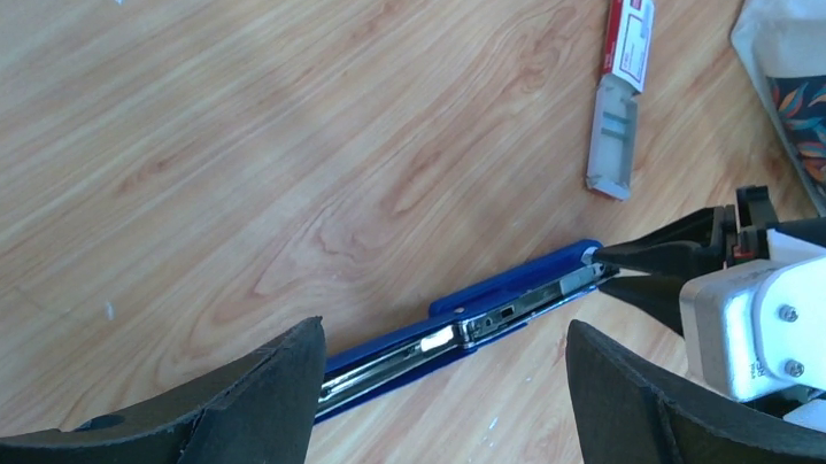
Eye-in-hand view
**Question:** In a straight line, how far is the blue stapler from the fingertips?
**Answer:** 13.0 cm

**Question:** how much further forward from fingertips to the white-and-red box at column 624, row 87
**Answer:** 25.4 cm

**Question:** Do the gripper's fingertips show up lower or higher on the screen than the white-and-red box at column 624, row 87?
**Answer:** Lower

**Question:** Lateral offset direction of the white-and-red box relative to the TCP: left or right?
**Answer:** Right

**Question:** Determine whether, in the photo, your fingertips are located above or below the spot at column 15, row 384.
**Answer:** Above

